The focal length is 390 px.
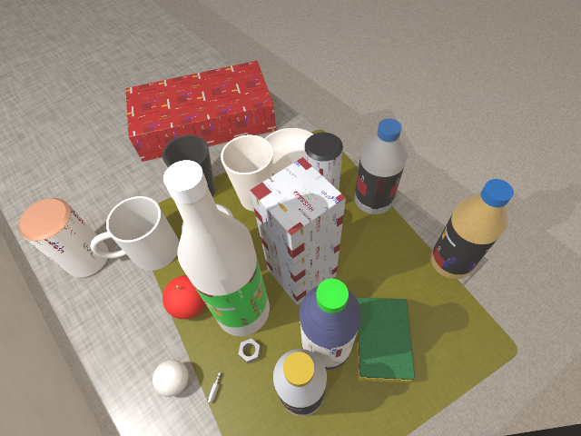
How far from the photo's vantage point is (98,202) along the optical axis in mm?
665

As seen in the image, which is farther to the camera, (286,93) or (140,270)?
(286,93)

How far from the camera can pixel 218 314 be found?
1.516 feet

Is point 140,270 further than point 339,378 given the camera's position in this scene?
Yes

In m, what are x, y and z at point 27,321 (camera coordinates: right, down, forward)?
(-0.726, 0.285, 1.072)

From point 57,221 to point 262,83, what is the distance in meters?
0.413

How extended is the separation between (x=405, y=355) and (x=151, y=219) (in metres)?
0.413

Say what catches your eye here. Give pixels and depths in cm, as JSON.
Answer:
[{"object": "ball", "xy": [170, 378], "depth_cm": 46.5}, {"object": "can", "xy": [62, 236], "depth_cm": 50.2}, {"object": "sponge", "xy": [384, 341], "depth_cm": 49.1}, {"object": "box", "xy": [200, 108], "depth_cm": 68.4}]

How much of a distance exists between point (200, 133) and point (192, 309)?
1.068 feet

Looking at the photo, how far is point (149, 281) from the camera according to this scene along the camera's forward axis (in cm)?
58.0

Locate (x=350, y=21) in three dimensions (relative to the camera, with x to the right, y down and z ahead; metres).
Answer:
(0.306, -0.998, 1.970)

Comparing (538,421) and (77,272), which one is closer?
(77,272)

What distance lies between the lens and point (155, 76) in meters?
0.840

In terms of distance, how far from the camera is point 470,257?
0.500 m

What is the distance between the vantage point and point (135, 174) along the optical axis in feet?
2.275

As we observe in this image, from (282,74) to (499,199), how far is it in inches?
59.49

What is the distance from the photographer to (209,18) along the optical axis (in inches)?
80.55

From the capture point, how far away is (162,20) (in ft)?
3.142
